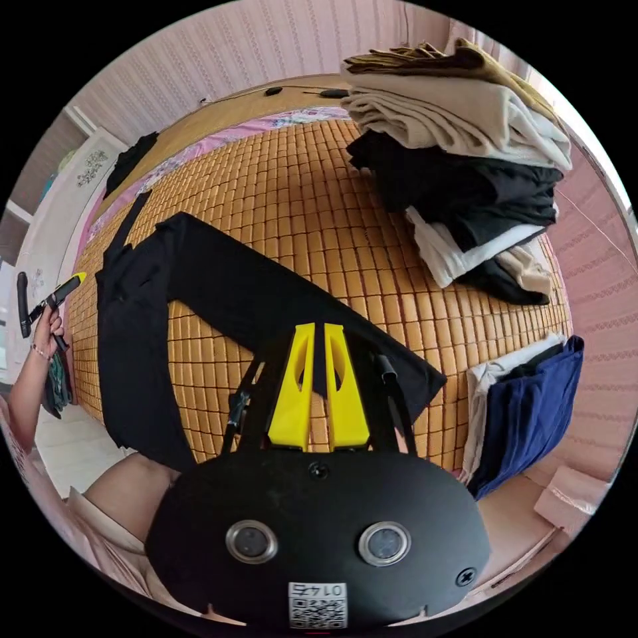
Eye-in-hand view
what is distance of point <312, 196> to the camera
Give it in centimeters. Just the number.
29.2
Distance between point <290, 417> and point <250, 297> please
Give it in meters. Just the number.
0.240
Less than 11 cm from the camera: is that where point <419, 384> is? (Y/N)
N
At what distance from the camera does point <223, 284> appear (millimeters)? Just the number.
279
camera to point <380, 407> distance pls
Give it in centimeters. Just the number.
6.7
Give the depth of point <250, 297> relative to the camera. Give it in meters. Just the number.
0.271
